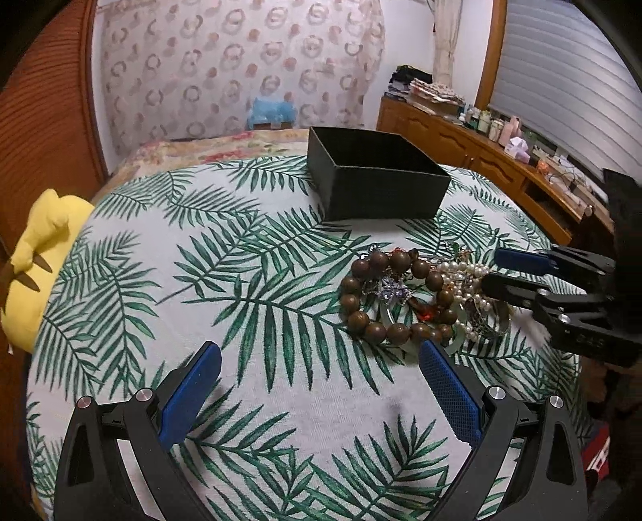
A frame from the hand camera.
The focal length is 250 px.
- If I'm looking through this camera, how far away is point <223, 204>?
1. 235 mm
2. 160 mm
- 1
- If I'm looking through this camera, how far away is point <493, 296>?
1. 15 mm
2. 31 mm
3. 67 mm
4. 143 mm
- 4
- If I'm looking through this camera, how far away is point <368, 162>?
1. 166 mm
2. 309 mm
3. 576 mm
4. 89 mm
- 2
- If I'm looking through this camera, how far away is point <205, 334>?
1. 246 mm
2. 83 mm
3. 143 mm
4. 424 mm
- 3
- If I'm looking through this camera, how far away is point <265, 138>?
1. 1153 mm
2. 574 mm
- 1
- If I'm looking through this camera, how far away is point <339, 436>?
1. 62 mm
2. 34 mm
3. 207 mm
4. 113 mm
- 4
